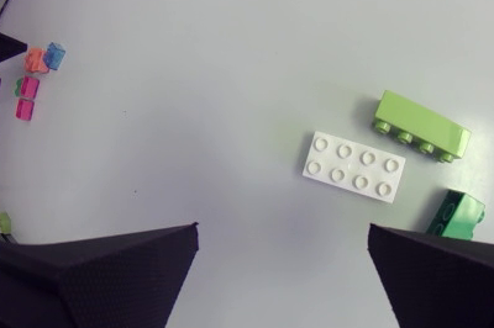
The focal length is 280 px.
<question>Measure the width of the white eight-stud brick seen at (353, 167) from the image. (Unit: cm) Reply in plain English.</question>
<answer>It measures about 3.0 centimeters.</answer>
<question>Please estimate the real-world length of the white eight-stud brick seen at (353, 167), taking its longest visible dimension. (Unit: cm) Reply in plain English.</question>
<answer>Approximately 6.3 centimeters.</answer>
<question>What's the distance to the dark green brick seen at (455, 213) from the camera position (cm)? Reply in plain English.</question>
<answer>Its depth is about 15.0 centimeters.</answer>
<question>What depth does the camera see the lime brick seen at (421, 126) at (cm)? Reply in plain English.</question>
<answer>Roughly 15.7 centimeters.</answer>
